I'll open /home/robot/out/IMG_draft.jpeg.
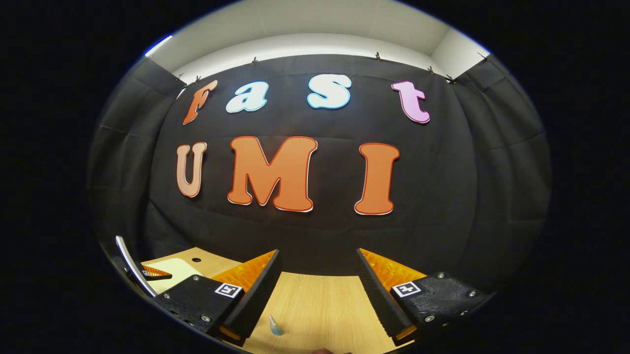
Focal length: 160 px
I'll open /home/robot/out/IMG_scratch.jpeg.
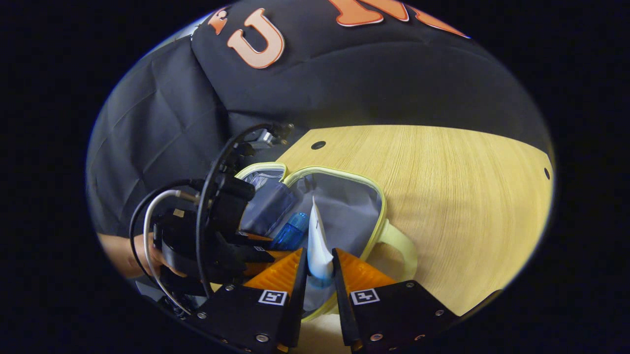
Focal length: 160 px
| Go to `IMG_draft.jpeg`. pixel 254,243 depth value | 60 cm |
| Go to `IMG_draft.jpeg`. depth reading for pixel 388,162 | 55 cm |
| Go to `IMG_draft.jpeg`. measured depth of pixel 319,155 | 56 cm |
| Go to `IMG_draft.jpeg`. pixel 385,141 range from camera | 55 cm |
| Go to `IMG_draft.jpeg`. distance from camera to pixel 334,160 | 56 cm |
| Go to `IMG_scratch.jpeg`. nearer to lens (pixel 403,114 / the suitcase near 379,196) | the suitcase near 379,196 |
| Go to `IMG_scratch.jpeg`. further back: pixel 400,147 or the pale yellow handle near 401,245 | pixel 400,147 |
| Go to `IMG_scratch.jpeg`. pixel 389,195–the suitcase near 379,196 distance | 8 cm |
